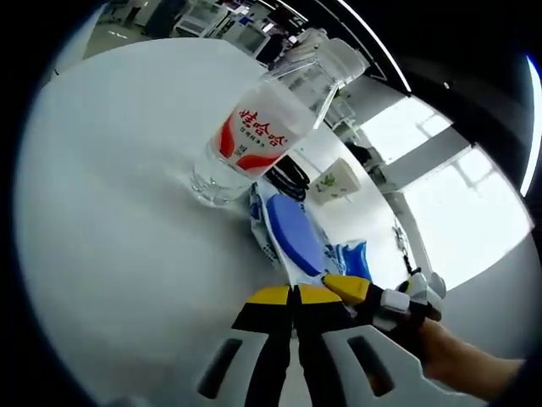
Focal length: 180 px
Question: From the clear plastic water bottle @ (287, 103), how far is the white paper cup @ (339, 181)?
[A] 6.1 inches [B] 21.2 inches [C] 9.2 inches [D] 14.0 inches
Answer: C

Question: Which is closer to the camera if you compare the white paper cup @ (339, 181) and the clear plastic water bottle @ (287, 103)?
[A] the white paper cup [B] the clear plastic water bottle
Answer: B

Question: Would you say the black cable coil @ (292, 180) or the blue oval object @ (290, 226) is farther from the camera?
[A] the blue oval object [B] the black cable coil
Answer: B

